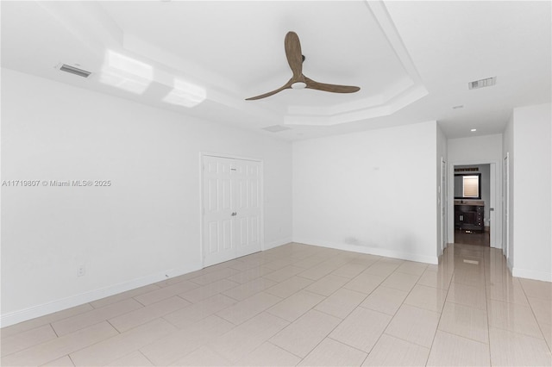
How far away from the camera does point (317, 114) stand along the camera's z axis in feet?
17.1

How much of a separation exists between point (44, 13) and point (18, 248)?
2432mm

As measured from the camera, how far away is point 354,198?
19.6 feet

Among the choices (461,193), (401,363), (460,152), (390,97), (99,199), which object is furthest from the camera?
(461,193)

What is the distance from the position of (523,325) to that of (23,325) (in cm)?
528

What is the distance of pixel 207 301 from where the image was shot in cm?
340

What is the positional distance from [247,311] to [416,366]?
1773 mm

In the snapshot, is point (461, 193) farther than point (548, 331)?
Yes

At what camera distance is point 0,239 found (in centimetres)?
277

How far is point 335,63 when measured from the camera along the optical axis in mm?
3336

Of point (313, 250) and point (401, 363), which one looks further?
point (313, 250)

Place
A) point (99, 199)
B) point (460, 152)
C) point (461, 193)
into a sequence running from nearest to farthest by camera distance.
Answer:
1. point (99, 199)
2. point (460, 152)
3. point (461, 193)

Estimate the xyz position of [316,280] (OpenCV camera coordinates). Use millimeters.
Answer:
(643, 1523, 4121)

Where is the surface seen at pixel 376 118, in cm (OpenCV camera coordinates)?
(183, -119, 479)

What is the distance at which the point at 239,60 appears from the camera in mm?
3275

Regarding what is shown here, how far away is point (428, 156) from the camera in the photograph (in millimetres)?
5008

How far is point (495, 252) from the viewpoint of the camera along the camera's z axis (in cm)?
571

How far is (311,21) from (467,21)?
1.28 metres

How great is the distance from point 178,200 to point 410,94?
403cm

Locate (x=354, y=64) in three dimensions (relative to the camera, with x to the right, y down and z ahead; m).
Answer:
(1.00, -1.53, 3.37)

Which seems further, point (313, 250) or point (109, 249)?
point (313, 250)

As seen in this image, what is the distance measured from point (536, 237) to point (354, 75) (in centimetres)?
381

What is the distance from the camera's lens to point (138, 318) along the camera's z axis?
2.96 metres
